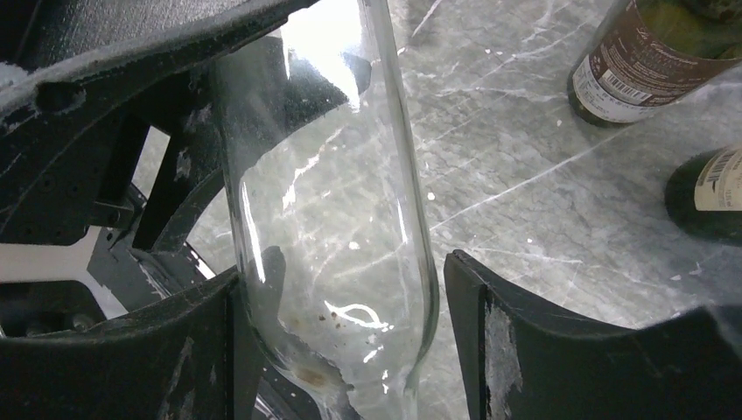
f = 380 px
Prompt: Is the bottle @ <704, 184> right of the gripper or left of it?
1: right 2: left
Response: 1

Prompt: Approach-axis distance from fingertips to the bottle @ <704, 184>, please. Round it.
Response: 4 inches

